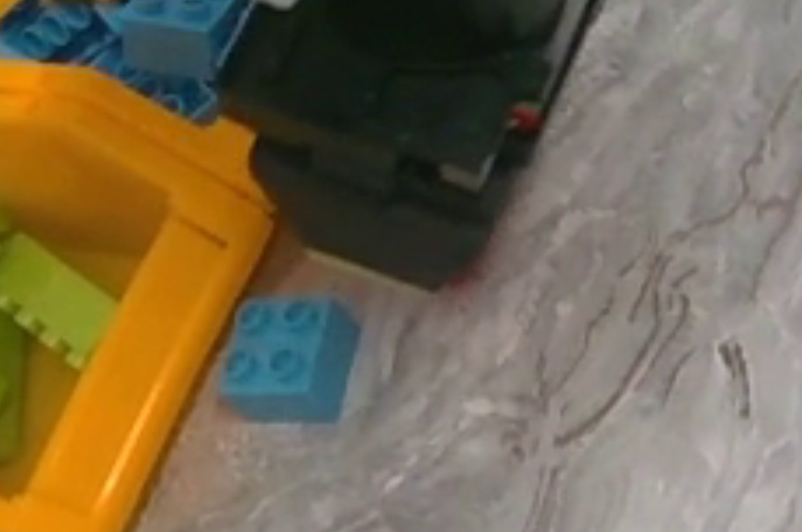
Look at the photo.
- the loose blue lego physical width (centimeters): 3.7
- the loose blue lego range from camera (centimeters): 38.8
